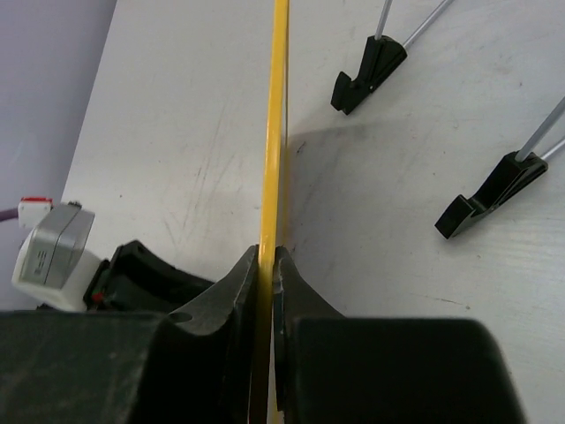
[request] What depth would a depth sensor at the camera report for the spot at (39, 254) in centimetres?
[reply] approximately 19.9 centimeters
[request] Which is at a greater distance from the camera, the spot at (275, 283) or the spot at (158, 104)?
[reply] the spot at (158, 104)
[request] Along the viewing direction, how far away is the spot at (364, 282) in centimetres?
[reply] approximately 27.5 centimeters
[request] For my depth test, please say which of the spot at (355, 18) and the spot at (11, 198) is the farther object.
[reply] the spot at (11, 198)
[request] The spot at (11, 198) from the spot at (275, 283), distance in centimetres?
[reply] approximately 79.7 centimeters
